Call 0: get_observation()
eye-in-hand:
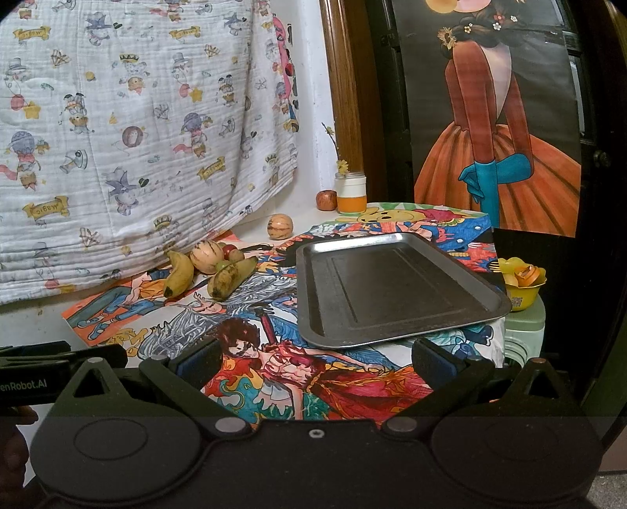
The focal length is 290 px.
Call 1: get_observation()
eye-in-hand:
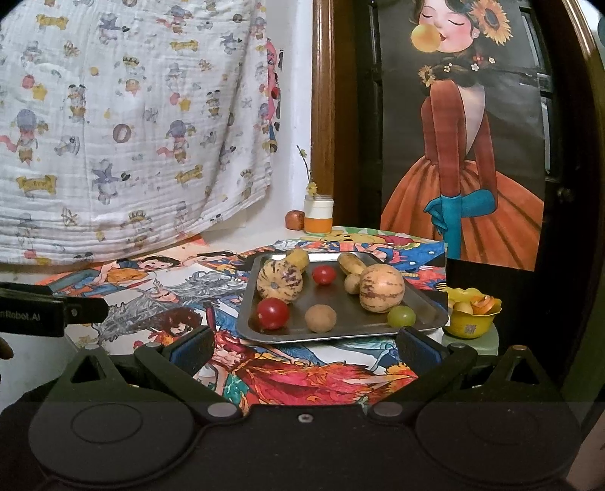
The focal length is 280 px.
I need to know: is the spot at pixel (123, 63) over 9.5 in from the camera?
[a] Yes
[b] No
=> a
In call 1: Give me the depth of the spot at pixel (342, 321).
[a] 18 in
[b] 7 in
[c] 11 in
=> c
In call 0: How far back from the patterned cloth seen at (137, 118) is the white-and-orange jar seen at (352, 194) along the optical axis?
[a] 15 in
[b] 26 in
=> a
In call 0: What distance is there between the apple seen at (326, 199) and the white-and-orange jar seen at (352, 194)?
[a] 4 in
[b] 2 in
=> a
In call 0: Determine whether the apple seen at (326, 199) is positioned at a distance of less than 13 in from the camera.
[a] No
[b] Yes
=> a
